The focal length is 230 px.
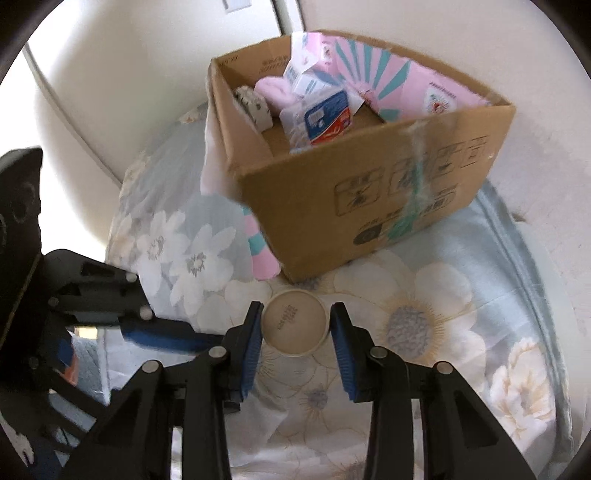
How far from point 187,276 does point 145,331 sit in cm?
8.4

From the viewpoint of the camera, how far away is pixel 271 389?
0.123 meters

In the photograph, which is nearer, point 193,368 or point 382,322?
point 193,368

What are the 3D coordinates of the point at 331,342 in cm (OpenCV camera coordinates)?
(2.2, 5.7, 13.0)

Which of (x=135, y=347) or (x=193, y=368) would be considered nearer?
(x=193, y=368)

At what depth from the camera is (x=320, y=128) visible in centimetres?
19.4

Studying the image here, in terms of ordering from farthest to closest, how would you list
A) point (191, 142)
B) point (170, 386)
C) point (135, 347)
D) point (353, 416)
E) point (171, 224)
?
point (191, 142)
point (171, 224)
point (135, 347)
point (353, 416)
point (170, 386)

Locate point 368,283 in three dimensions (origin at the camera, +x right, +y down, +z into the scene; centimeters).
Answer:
(4.9, 2.3, 14.5)

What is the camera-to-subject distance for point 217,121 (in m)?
0.094

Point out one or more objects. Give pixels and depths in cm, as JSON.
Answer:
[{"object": "round cup", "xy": [294, 324], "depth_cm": 12.0}]

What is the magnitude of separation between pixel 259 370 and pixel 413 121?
157mm

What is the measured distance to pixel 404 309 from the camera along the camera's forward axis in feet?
0.429

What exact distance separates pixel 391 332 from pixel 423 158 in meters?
0.102

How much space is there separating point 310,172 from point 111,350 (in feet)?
0.821

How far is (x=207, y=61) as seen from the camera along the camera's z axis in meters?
0.289

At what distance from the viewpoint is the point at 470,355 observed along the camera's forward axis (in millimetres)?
103

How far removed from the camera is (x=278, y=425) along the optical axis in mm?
111

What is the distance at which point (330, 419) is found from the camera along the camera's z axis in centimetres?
10.7
